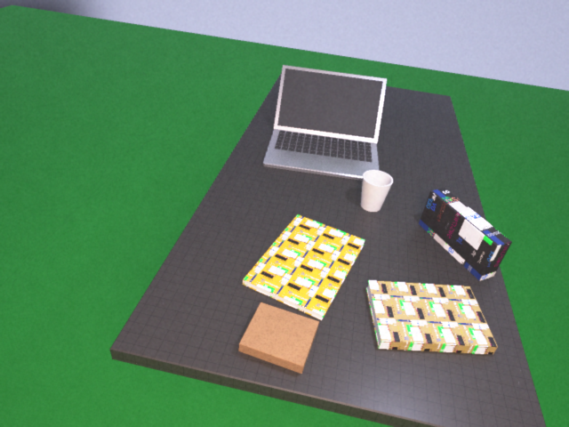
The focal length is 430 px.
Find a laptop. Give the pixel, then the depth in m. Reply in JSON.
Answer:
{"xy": [326, 123], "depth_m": 1.246}

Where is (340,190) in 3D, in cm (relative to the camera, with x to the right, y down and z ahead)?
(13.5, -5.5, 104.9)

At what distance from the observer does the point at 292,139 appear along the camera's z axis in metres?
1.211

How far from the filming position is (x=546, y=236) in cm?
256.3

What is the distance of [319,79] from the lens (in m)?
1.242

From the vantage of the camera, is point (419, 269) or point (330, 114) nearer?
point (419, 269)

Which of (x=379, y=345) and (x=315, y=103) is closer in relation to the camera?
(x=379, y=345)

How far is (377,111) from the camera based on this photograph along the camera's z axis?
1238 mm

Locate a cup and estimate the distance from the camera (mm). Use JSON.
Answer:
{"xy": [374, 192], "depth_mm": 952}

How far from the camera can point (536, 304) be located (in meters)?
2.109

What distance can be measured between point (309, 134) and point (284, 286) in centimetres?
59.9

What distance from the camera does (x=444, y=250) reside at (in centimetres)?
90.6

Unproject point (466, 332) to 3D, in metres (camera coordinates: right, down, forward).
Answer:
(0.300, 0.196, 0.712)

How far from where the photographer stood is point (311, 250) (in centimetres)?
85.0

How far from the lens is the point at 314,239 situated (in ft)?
2.875

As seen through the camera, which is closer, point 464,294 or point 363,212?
point 464,294

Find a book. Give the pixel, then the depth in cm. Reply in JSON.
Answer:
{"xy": [428, 318], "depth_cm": 72.9}

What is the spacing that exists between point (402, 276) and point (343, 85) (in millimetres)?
637

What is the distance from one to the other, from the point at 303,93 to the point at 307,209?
1.413 feet

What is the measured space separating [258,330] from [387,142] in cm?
79.2
